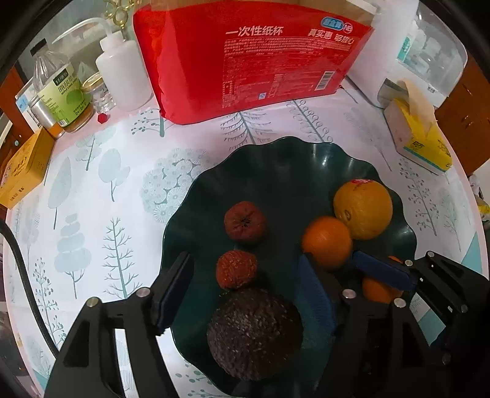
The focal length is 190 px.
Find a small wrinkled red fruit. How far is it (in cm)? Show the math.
Pixel: (236, 269)
Opposite edges: (216, 269), (257, 269)
Apparent size = 257 - 216 = 41 px
Physical size ≈ 2.8 cm
Distance from the camera = focal length · physical size / apparent size = 190 · 2.8 / 41 = 13.0 cm
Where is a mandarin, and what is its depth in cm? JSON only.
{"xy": [326, 242], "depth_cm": 12.2}
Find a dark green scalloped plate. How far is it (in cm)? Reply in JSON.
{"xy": [276, 147], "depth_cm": 16.6}
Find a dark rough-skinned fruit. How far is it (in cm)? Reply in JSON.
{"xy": [254, 334], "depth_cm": 7.9}
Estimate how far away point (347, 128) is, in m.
0.217
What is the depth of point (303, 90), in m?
0.213
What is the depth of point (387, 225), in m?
0.128
